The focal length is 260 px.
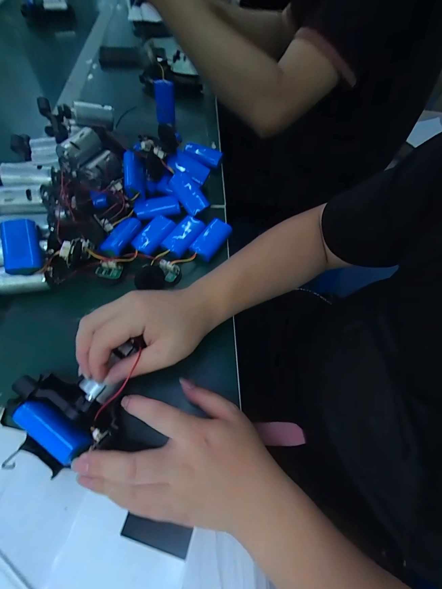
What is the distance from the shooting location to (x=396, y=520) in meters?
0.232

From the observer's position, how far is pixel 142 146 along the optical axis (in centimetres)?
41.0

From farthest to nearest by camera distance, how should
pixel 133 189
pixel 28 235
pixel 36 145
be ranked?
pixel 36 145 → pixel 133 189 → pixel 28 235

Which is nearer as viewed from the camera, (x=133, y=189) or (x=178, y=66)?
(x=133, y=189)

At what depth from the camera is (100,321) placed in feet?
0.758

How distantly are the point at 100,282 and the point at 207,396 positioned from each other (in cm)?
20.7

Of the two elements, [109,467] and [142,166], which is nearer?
[109,467]

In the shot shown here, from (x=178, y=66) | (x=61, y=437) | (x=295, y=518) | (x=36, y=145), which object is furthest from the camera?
(x=178, y=66)

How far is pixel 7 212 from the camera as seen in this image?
1.064 feet

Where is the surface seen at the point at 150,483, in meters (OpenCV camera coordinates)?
(-0.054, 0.144, 0.197)

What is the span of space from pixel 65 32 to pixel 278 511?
123.1 cm

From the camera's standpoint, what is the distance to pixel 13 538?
0.218 metres

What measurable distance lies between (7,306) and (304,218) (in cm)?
39.6

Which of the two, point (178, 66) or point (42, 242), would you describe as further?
point (178, 66)

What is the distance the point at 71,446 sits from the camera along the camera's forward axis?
8.58 inches

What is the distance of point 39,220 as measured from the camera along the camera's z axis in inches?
13.14

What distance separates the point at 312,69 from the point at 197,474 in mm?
535

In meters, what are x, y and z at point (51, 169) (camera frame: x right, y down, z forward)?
(-0.225, -0.167, 0.344)

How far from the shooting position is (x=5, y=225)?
300 millimetres

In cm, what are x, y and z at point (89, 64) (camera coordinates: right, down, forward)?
(-33.0, -57.6, 64.6)

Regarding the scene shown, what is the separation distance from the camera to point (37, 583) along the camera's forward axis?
20.7 centimetres

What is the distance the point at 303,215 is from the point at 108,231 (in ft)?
0.901

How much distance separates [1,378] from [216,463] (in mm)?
250
